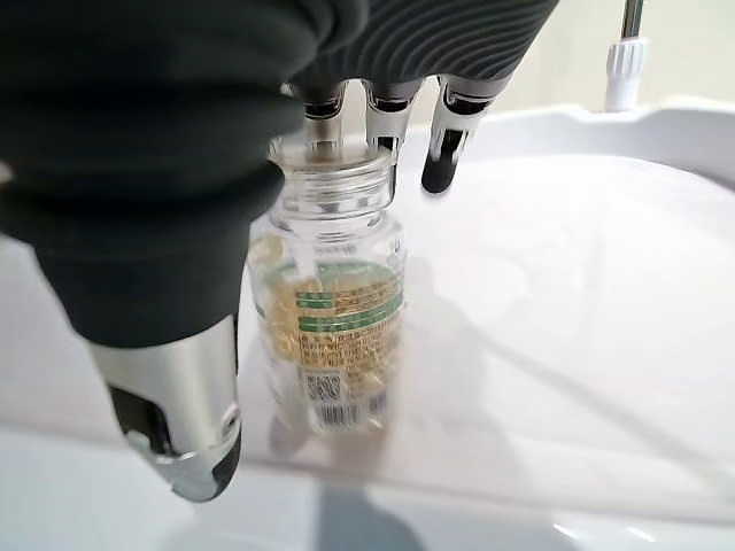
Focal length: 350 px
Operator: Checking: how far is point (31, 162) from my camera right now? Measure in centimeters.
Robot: about 4.5cm
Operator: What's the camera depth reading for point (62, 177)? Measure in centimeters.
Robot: about 4.7cm
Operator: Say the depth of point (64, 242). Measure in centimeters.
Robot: about 4.9cm
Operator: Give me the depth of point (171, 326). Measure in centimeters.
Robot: about 5.9cm
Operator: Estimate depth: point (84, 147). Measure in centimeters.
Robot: about 4.5cm
